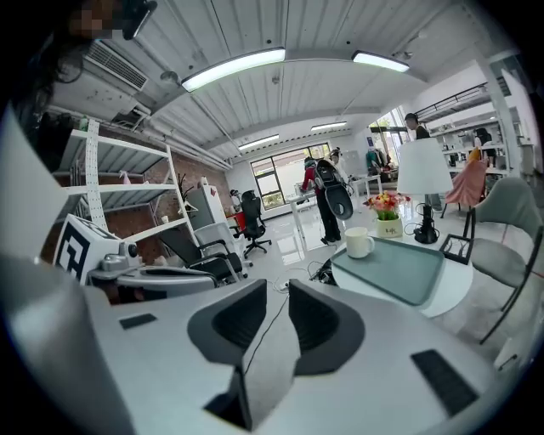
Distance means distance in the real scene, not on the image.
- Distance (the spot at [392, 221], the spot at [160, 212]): 2.57 meters
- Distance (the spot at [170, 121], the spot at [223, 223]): 2.26 meters
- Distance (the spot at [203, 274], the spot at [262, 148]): 5.07 meters
